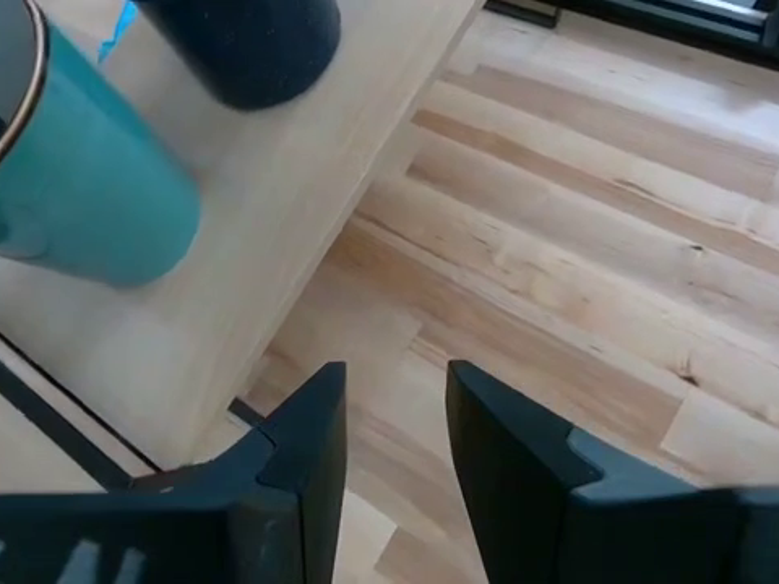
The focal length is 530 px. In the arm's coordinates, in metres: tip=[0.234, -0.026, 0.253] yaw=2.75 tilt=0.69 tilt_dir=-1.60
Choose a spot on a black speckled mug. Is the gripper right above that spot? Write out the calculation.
Black speckled mug: pixel (257, 46)
Spot straight below the gripper: (482, 426)
Error right in the picture ≈ -0.078 m
Error up in the picture ≈ 0.163 m
Picture right, in the arm's axes = (cos(yaw), sin(yaw)) = (cos(2.75), sin(2.75)) = (-0.924, 0.382)
Picture up, in the arm's axes = (-sin(yaw), cos(yaw)) = (-0.382, -0.924)
Move = error right × picture right + error up × picture up = -0.078 × (-0.924, 0.382) + 0.163 × (-0.382, -0.924) = (0.010, -0.180) m
New position = tip + move = (0.234, -0.026) + (0.010, -0.180) = (0.244, -0.206) m
Distance to move = √(0.010² + (-0.180)²) = 0.180 m
Lined up (within 0.02 m)? 0.180 ≥ 0.02, so no
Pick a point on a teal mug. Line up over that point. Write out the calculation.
Teal mug: pixel (73, 200)
Spot straight below the gripper: (482, 426)
Error right in the picture ≈ -0.131 m
Error up in the picture ≈ 0.076 m
Picture right, in the arm's axes = (cos(yaw), sin(yaw)) = (cos(2.75), sin(2.75)) = (-0.924, 0.382)
Picture up, in the arm's axes = (-sin(yaw), cos(yaw)) = (-0.382, -0.924)
Move = error right × picture right + error up × picture up = -0.131 × (-0.924, 0.382) + 0.076 × (-0.382, -0.924) = (0.092, -0.120) m
New position = tip + move = (0.234, -0.026) + (0.092, -0.120) = (0.326, -0.146) m
Distance to move = √(0.092² + (-0.120)²) = 0.151 m
Lined up before the move (within 0.02 m)? 0.151 ≥ 0.02, so no
